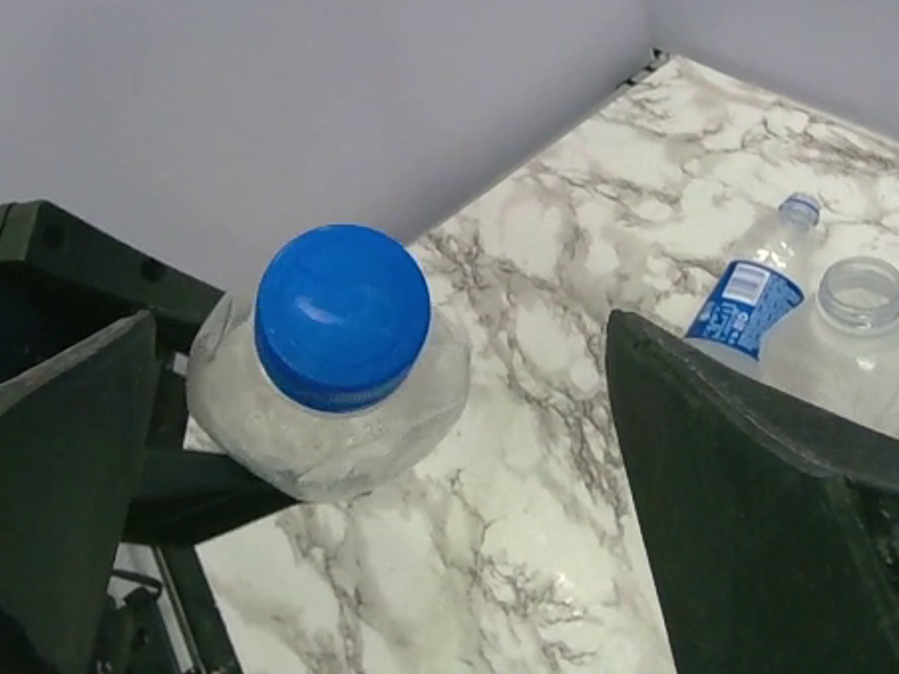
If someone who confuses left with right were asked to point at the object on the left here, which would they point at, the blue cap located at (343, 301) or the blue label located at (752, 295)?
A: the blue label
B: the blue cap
A: the blue label
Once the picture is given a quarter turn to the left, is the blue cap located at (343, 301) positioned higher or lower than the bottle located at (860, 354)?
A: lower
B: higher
A: lower
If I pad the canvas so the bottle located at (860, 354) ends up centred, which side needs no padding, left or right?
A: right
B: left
B: left
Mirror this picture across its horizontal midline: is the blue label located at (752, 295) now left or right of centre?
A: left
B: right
B: right
